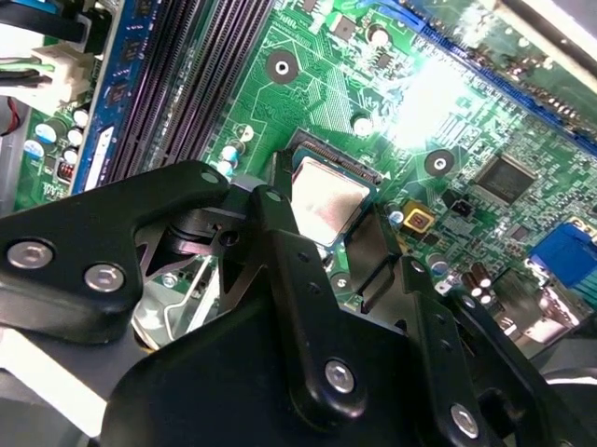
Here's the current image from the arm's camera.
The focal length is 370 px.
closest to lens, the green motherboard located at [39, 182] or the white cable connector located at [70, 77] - The white cable connector
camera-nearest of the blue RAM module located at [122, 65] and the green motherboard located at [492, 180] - The blue RAM module
